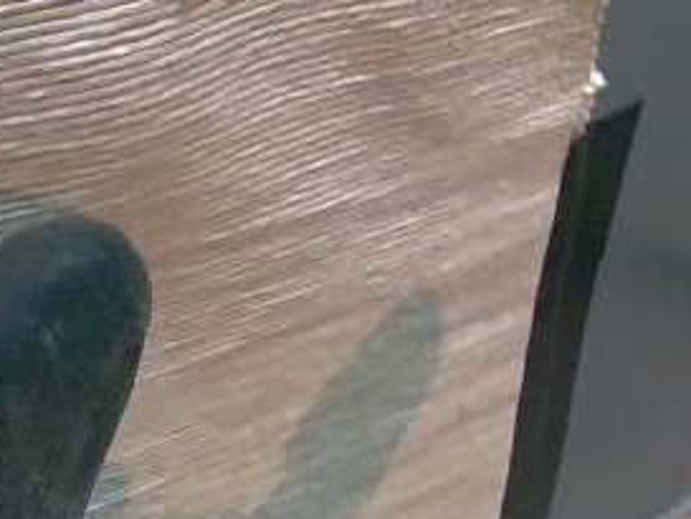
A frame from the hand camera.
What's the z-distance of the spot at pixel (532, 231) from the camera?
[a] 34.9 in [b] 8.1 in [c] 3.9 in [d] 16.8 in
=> [b]
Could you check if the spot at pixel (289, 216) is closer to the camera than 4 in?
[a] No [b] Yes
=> [a]
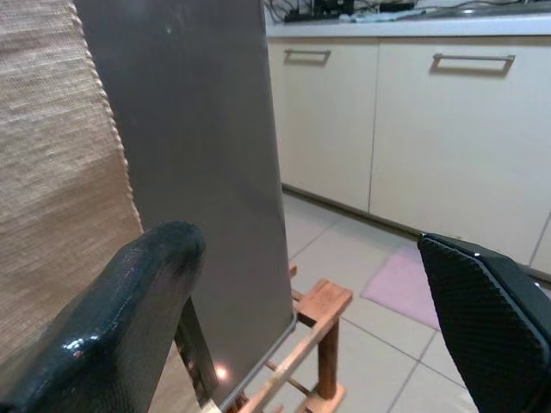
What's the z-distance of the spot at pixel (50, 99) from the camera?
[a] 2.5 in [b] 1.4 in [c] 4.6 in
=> [c]
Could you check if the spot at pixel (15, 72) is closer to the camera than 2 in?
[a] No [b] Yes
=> [a]
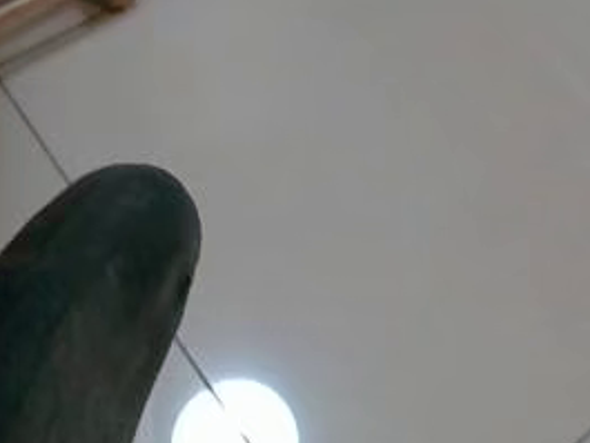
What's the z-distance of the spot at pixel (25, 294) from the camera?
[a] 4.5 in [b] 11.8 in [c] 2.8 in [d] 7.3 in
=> [c]
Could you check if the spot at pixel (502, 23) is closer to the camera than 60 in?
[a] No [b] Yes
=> [b]
